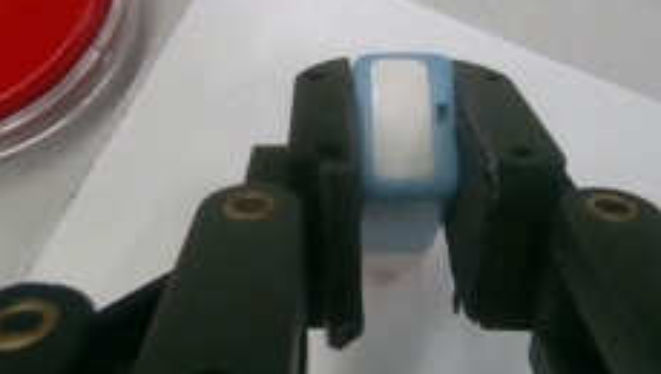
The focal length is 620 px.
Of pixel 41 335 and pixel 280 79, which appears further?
pixel 280 79

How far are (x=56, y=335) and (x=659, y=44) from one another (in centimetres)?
14.2

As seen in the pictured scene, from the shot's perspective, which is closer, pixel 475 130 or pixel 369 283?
pixel 475 130

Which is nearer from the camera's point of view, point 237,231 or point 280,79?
point 237,231

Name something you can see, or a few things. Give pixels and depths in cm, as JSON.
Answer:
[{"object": "small light-blue stamp", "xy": [406, 125], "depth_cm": 10.2}]

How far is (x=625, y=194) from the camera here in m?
0.081

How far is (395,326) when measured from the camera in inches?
4.95

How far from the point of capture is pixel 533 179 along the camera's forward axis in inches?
3.27

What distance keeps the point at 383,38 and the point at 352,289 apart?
7.4cm

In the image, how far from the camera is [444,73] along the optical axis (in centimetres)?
10.5

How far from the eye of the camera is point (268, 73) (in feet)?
0.468

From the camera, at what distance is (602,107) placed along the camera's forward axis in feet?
0.457

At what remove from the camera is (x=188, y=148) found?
0.138 meters

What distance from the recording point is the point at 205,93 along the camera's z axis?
5.56 inches

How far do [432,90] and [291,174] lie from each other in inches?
1.22

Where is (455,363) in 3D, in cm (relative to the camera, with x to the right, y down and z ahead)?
(2.5, 3.5, 12.4)

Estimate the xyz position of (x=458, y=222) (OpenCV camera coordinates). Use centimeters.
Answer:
(2.0, 0.6, 9.8)
